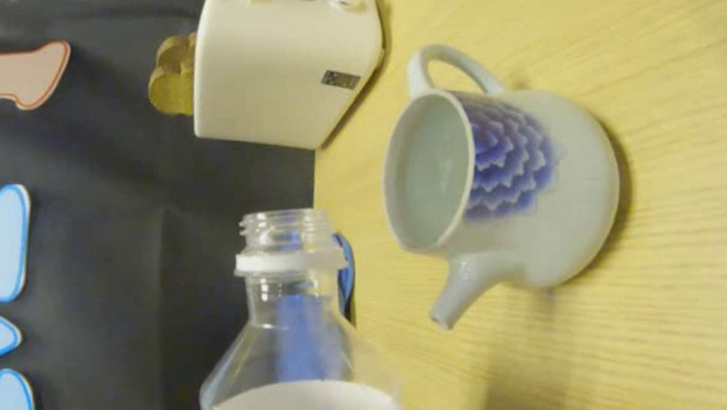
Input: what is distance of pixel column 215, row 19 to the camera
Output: 0.273 metres
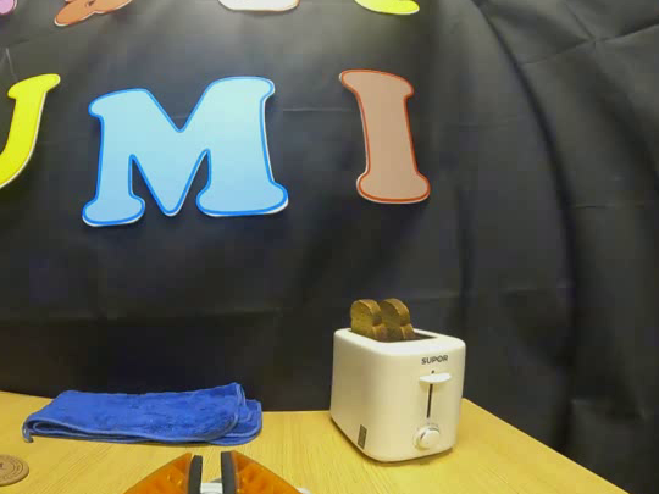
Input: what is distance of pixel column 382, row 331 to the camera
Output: 0.477 metres
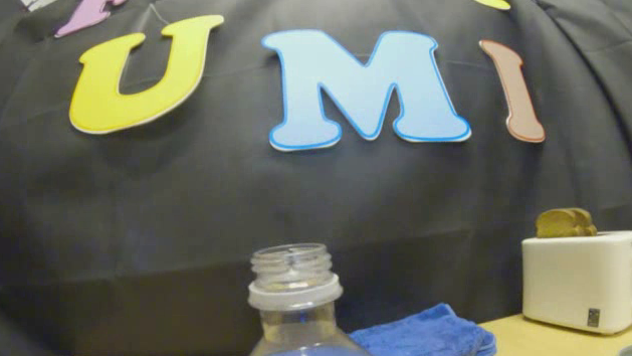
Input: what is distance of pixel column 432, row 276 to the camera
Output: 0.417 metres
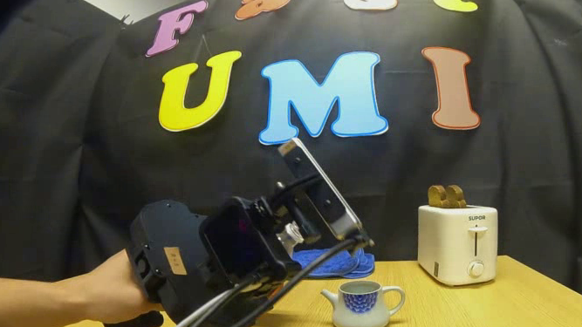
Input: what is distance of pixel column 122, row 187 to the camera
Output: 0.836 metres
